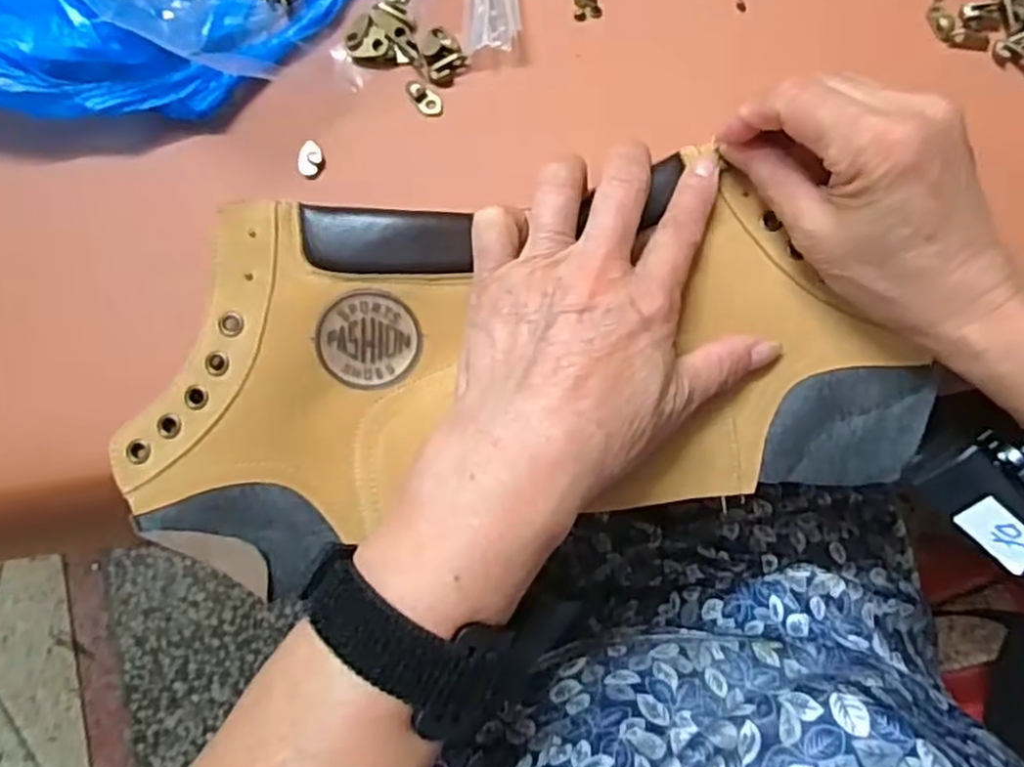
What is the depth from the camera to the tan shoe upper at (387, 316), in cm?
29.8
